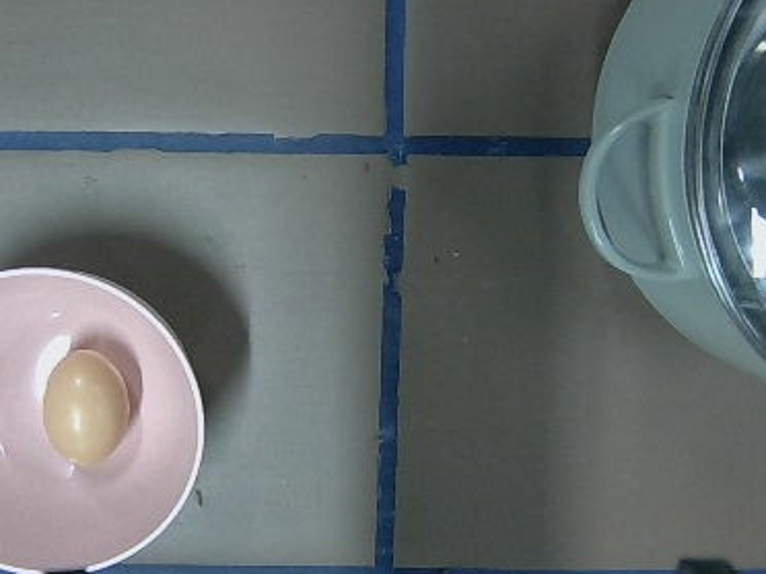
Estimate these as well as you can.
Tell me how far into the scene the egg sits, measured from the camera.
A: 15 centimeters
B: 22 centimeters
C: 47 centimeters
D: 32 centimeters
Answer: C: 47 centimeters
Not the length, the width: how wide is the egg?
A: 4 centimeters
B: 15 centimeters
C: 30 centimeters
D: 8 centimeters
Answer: A: 4 centimeters
